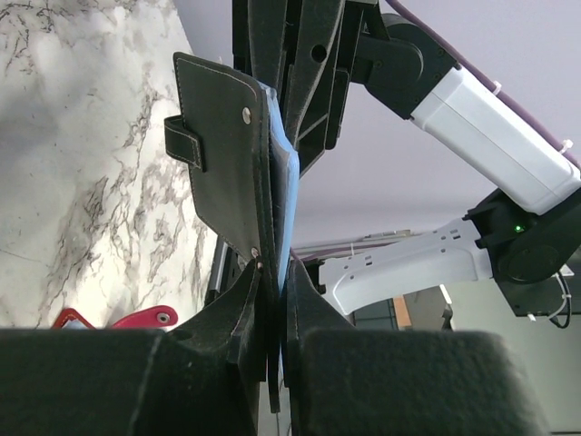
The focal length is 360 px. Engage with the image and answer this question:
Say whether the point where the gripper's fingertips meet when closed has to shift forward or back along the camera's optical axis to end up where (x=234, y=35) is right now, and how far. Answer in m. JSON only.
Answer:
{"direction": "forward", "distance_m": 0.052}

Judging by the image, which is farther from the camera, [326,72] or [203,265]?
[203,265]

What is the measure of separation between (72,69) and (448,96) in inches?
11.38

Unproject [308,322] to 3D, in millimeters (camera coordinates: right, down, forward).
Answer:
(3, 23, 83)

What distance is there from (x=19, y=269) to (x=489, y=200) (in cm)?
43.9

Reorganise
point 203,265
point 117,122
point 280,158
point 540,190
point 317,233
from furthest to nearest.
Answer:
point 317,233 > point 203,265 > point 540,190 > point 117,122 > point 280,158

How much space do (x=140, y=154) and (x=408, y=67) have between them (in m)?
0.247

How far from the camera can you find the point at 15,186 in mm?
203

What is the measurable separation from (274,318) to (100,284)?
205mm

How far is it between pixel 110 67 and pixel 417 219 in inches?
26.59

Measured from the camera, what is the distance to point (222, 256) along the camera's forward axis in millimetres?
511

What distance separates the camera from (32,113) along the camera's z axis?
220 mm

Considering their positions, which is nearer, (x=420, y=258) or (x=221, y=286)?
(x=420, y=258)

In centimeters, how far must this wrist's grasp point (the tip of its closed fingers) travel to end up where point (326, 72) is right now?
12.1

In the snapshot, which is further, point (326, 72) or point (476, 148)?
point (476, 148)

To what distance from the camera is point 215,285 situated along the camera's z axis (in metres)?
0.473

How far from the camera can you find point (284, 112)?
177 millimetres

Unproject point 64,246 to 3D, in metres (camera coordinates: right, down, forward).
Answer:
(-0.151, 0.016, 0.232)

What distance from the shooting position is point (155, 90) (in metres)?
0.379

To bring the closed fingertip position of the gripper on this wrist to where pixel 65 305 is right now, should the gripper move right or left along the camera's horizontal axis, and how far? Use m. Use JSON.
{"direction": "left", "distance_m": 0.140}

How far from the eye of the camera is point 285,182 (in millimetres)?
102

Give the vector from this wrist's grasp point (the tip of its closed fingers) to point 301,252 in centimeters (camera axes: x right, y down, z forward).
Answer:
(2.7, 5.3, 71.7)

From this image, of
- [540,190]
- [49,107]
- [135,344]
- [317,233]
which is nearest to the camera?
[135,344]

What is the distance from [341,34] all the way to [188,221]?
0.926ft

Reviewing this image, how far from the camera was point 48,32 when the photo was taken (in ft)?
0.792

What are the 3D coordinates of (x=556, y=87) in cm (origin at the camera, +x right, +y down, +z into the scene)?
(41.2, -21.2, 55.3)

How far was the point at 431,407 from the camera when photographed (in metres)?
0.029
